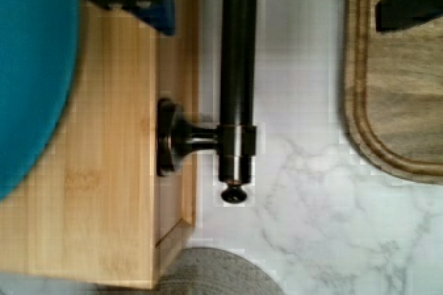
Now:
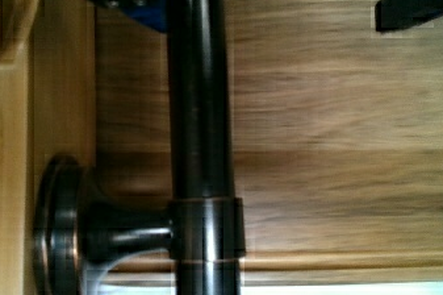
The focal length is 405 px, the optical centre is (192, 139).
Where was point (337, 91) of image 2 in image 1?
out of view
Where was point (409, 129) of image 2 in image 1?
out of view
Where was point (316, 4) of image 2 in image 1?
out of view
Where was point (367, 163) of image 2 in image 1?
out of view
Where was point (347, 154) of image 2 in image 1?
out of view
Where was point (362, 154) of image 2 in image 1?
out of view
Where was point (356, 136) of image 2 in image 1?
out of view
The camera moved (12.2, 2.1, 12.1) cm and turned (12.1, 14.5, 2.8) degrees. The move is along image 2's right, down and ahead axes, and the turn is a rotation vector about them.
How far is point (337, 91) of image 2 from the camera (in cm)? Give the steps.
Match in image 1: out of view, so can't triangulate
Depth by eye ≈ 21.3 cm
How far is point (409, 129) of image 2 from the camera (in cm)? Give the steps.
Match in image 1: out of view, so can't triangulate
Depth by eye ≈ 21.0 cm
